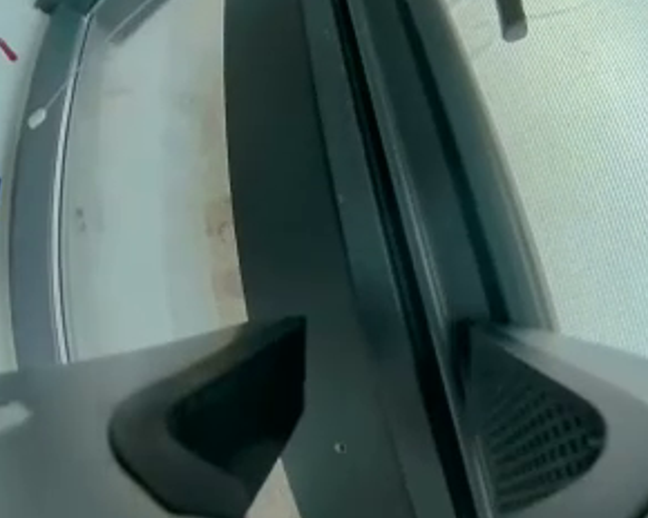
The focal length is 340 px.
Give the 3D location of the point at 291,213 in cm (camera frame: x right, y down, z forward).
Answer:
(-1.3, -1.7, 13.0)

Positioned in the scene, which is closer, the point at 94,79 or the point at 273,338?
the point at 273,338

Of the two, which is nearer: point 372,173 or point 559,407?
point 559,407

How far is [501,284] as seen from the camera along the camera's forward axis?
0.096 m

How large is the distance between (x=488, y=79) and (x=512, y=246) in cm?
11.9

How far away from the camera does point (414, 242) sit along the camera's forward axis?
0.105 meters

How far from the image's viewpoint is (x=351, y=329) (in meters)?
0.120

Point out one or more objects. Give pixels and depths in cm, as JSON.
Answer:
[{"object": "bar", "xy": [360, 90], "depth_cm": 10.6}]

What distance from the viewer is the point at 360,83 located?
106mm

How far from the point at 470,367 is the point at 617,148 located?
0.442 feet

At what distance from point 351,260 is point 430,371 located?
4.4 centimetres

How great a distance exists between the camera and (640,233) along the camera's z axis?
123mm

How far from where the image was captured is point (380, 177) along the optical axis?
10.8cm

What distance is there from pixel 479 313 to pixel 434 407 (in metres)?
0.034

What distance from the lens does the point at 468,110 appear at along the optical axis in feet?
0.317

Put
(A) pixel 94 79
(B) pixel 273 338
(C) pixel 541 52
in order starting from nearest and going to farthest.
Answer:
(B) pixel 273 338
(C) pixel 541 52
(A) pixel 94 79

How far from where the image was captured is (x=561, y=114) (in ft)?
0.447

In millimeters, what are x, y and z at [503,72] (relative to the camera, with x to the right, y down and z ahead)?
(100, -101, 150)
